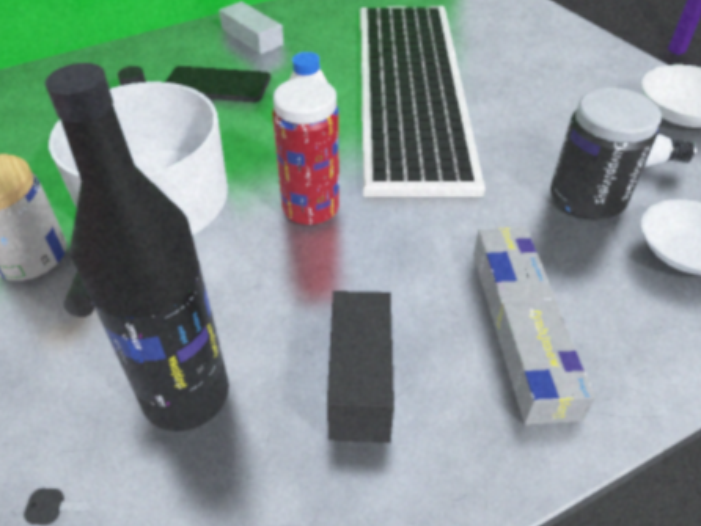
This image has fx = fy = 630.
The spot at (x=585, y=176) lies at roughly 0.63 meters from the camera.
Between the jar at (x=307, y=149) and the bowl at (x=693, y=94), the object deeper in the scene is the bowl.
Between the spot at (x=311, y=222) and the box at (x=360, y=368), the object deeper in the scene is the spot at (x=311, y=222).
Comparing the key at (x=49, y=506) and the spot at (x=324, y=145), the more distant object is the spot at (x=324, y=145).
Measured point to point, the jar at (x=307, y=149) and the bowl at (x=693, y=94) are 0.54 meters apart.
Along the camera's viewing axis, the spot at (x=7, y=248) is 0.57 meters out.
